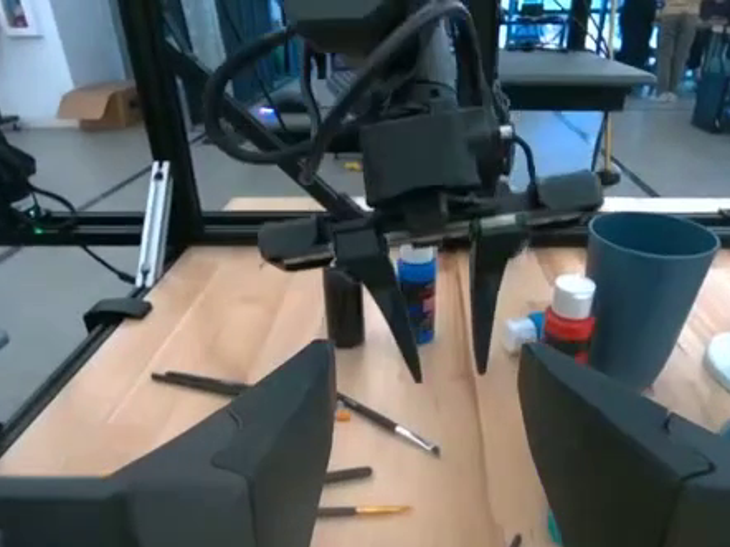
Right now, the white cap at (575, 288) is 0.276 m from the gripper tips.
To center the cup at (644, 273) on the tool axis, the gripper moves 0.160 m to the right and 0.051 m down.
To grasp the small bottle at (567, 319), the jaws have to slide right.
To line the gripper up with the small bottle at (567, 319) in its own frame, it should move 0.113 m to the right and 0.085 m down.
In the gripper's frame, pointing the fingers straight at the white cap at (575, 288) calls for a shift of 0.116 m to the right and 0.062 m down.
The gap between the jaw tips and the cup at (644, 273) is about 0.292 m.
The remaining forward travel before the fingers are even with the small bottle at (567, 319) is 0.243 m.
